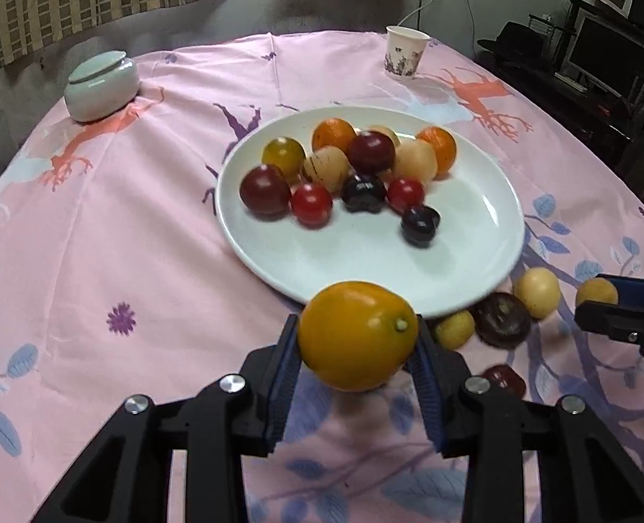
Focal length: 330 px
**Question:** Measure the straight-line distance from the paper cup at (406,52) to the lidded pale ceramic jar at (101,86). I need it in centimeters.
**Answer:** Roughly 47.9 cm.

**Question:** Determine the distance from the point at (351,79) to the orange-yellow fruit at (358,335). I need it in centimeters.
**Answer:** Best guess: 47.4 cm.

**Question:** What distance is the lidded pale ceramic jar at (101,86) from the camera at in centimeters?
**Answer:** Somewhere near 36.1 cm.

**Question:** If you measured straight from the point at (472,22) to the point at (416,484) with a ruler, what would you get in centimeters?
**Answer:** I'd say 152.8 cm.

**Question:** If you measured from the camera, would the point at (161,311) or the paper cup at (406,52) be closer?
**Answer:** The point at (161,311) is closer.

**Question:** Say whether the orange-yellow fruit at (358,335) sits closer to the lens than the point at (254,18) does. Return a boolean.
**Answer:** true

